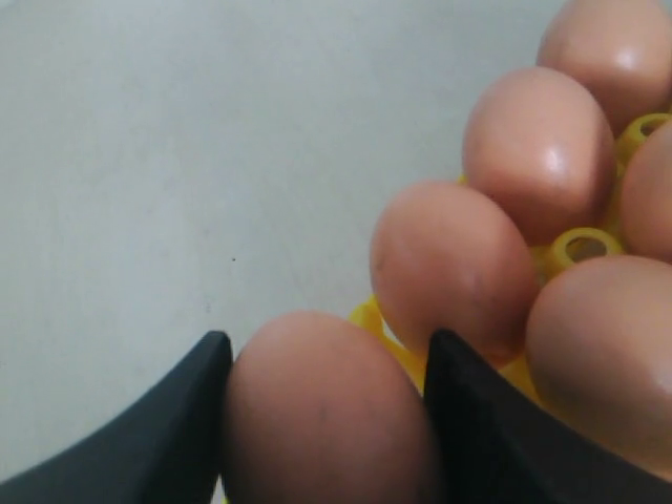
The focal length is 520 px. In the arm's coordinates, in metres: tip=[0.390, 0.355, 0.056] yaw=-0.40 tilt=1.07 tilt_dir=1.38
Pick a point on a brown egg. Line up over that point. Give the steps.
Brown egg: pixel (326, 415)
Going straight down, the gripper lands at: (332, 368)
Offset right in the picture: about 0.006 m
Offset up in the picture: about -0.018 m
Picture right, in the arm's axes = (cos(yaw), sin(yaw)) = (cos(-0.40), sin(-0.40)) = (0.921, -0.389)
Picture up, in the arm's axes = (-sin(yaw), cos(yaw)) = (0.389, 0.921)
Move = offset right * picture right + offset up * picture up = 0.006 * (0.921, -0.389) + (-0.018) * (0.389, 0.921) = (-0.001, -0.019) m
Goal = tip + move = (0.390, 0.355) + (-0.001, -0.019) = (0.389, 0.336) m
Distance to move = sqrt((-0.001)^2 + (-0.019)^2) = 0.019 m
Lined up before moving (within 0.02 m)? 0.019 < 0.02, so yes
